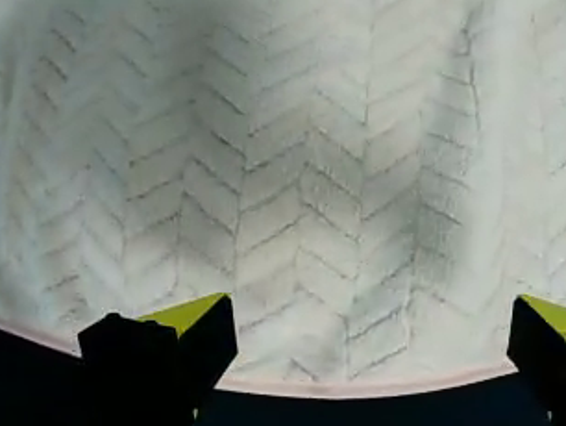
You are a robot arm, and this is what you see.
Q: Give me the depth of the towel located at x=313, y=82. I need it in centimeters.
A: 16.7 centimetres
Q: Which is further into the scene, the spot at pixel x=389, y=50 or the spot at pixel x=230, y=313?
A: the spot at pixel x=389, y=50
Q: How far into the scene is the spot at pixel x=267, y=56, counting from the camera? I need it in centimeters.
A: 17.1 centimetres
Q: Give me the range from the camera to the spot at pixel x=496, y=350. I need it in centimeters.
A: 14.7 centimetres
Q: Is the spot at pixel x=461, y=252 nearer the camera than the spot at pixel x=189, y=28 is? (yes/no)
A: yes
Q: Depth to the spot at pixel x=130, y=260, please. I need it in centimeters.
A: 16.7 centimetres
